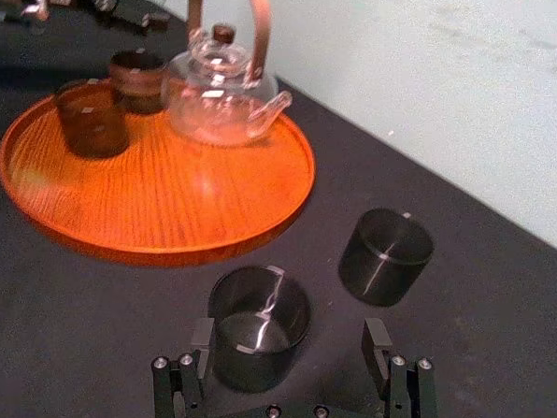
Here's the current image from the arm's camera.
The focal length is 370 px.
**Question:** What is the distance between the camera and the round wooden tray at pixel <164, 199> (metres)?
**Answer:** 0.364 metres from the camera.

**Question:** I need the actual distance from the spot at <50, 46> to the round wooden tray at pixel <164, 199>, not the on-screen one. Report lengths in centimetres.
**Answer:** The distance is about 42.3 centimetres.

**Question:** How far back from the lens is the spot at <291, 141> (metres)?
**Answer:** About 0.483 metres.

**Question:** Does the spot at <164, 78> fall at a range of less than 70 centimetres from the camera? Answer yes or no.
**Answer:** yes

